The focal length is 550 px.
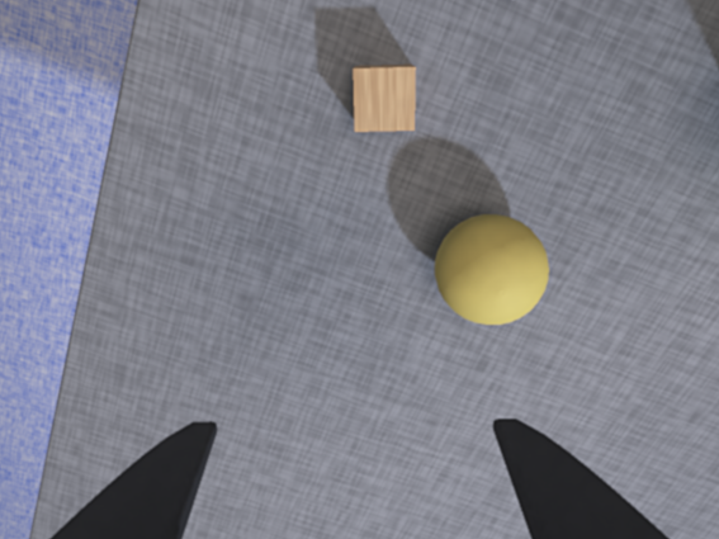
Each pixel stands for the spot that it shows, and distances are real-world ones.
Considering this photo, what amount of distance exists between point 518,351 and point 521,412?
0.053 metres

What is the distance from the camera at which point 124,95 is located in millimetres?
334

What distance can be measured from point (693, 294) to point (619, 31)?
0.181 m

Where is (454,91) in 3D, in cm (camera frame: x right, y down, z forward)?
(5.6, -10.5, 32.9)

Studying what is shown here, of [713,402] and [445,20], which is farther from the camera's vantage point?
[713,402]

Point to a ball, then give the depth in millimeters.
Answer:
(491, 269), 304 millimeters

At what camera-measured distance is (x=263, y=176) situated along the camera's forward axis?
352mm

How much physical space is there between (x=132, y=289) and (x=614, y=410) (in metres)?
0.359

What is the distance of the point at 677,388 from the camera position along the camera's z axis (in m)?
0.405

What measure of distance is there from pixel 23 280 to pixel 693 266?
56.20 inches

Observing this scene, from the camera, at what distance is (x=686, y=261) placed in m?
0.367

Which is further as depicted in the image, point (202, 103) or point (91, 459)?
point (91, 459)

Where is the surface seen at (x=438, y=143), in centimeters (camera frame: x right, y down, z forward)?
(4.8, -7.7, 34.1)

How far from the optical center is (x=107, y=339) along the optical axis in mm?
401

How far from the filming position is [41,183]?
124.7cm

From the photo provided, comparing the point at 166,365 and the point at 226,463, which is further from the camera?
the point at 226,463

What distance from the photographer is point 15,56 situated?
3.747 ft

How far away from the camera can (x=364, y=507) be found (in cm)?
45.7

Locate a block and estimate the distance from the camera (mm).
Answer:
(384, 98), 300 mm
